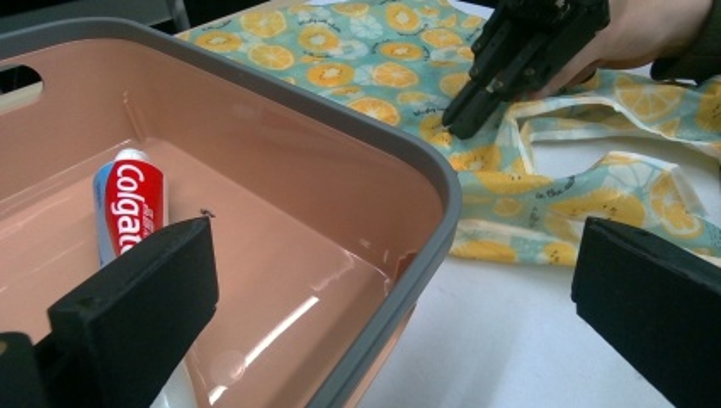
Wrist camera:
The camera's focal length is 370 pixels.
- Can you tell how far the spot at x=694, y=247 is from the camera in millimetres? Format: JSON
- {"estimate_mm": 214}
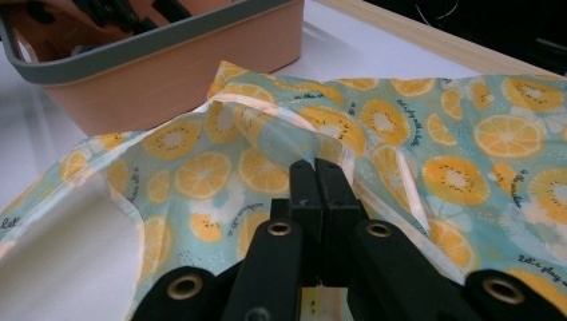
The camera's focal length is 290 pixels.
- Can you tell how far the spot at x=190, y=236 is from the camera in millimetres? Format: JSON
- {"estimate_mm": 197}
